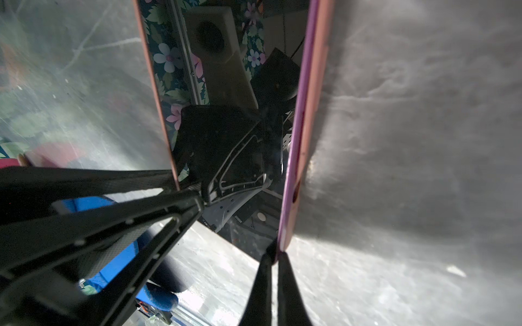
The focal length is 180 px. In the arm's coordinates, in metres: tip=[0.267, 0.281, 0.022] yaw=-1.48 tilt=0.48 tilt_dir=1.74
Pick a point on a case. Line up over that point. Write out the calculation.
Case: at (313, 84)
Where the gripper would land: (277, 249)
Offset right in the picture ≈ 0.010 m
Offset up in the picture ≈ 0.080 m
Picture right, in the arm's axes = (cos(yaw), sin(yaw)) = (cos(-1.48), sin(-1.48)) = (0.091, -0.996)
Picture up, in the arm's axes = (-sin(yaw), cos(yaw)) = (0.996, 0.091)
Move = offset right * picture right + offset up * picture up = 0.010 * (0.091, -0.996) + 0.080 * (0.996, 0.091) = (0.081, -0.003) m
Goal = tip + move = (0.267, 0.281) + (0.081, -0.003) = (0.348, 0.278) m
Distance to move = sqrt(0.081^2 + (-0.003)^2) = 0.081 m
Already lined up (within 0.02 m)? 0.081 >= 0.02, so no
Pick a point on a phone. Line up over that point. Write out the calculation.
Phone: at (240, 157)
Where the gripper would land: (277, 249)
Offset right in the picture ≈ -0.022 m
Offset up in the picture ≈ 0.047 m
Picture right, in the arm's axes = (cos(yaw), sin(yaw)) = (cos(-1.48), sin(-1.48)) = (0.091, -0.996)
Picture up, in the arm's axes = (-sin(yaw), cos(yaw)) = (0.996, 0.091)
Move = offset right * picture right + offset up * picture up = -0.022 * (0.091, -0.996) + 0.047 * (0.996, 0.091) = (0.045, 0.026) m
Goal = tip + move = (0.267, 0.281) + (0.045, 0.026) = (0.312, 0.307) m
Distance to move = sqrt(0.045^2 + 0.026^2) = 0.052 m
Already lined up (within 0.02 m)? 0.052 >= 0.02, so no
